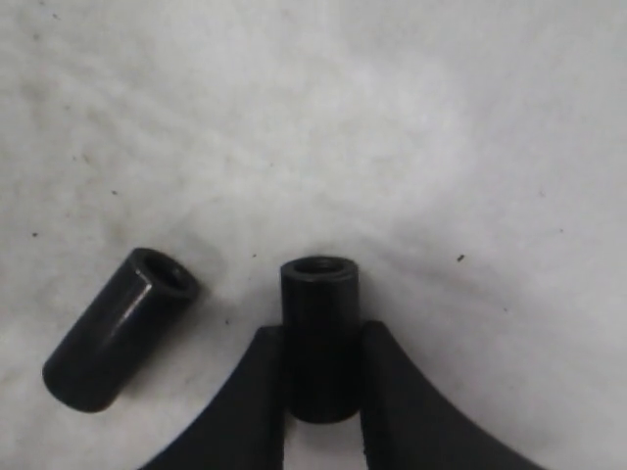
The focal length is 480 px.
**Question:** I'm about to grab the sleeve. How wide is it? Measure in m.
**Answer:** 0.016 m

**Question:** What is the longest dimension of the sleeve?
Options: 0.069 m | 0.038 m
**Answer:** 0.038 m

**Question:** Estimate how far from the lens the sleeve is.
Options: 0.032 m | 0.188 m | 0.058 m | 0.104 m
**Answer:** 0.104 m

